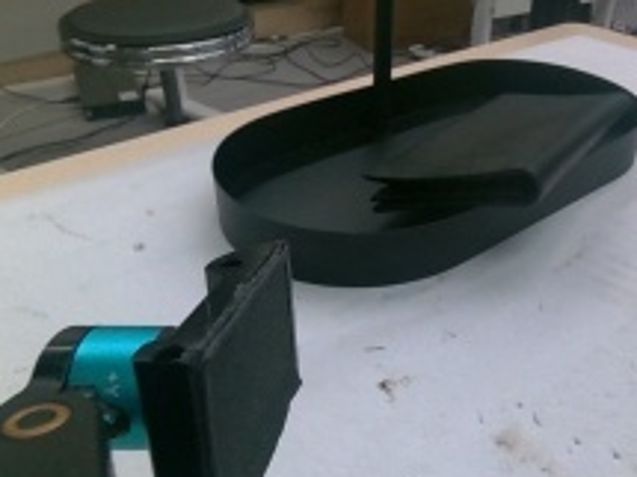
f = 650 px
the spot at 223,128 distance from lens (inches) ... 20.0
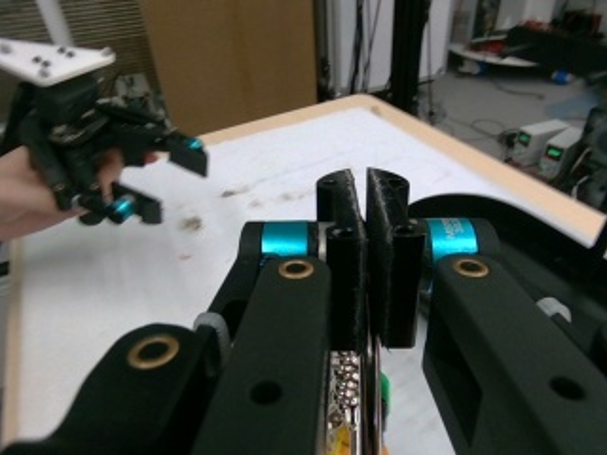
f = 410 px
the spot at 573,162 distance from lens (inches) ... 56.4
